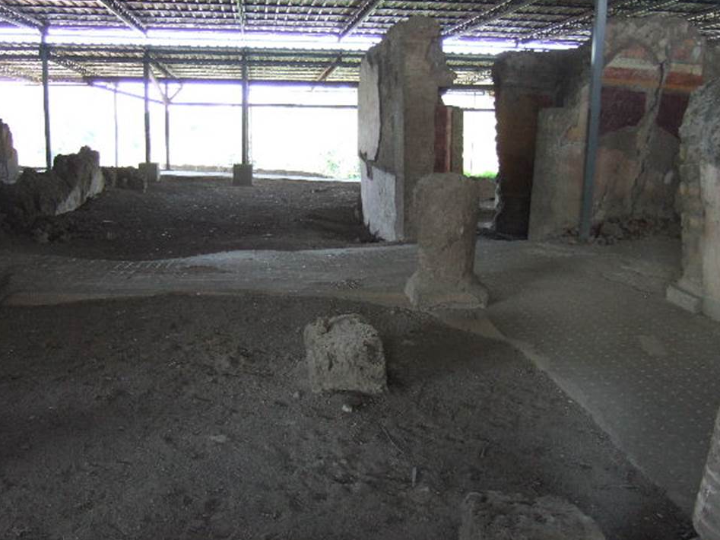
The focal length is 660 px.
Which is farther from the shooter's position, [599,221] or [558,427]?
[599,221]

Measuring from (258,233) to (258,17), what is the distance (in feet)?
19.0

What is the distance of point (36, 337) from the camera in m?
4.59

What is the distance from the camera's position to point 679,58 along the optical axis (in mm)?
7447

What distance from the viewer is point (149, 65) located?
60.1 ft

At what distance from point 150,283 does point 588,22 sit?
11353 mm

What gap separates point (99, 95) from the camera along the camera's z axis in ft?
123

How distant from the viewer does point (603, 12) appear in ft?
23.0

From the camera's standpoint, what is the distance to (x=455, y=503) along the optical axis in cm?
297

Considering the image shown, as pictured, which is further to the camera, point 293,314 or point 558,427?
point 293,314

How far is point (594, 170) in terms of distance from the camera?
735 centimetres

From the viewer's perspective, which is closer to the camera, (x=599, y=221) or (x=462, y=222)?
(x=462, y=222)

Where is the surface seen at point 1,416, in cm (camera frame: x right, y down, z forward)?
(-197, 80, 358)

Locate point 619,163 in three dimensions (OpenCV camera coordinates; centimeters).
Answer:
(295, -122, 754)

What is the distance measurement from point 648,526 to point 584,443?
0.69 m

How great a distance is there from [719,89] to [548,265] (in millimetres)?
2183

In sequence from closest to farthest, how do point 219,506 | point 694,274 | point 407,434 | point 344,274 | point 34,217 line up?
point 219,506 → point 407,434 → point 694,274 → point 344,274 → point 34,217

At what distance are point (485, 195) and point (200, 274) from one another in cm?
1067

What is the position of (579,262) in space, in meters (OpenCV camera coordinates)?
(2.14, -0.07, 6.45)

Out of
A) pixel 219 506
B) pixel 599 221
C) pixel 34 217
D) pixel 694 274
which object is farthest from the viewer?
pixel 34 217

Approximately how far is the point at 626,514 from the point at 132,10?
535 inches

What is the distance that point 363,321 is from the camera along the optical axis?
4141 millimetres

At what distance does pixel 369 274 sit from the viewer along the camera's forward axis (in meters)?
6.19
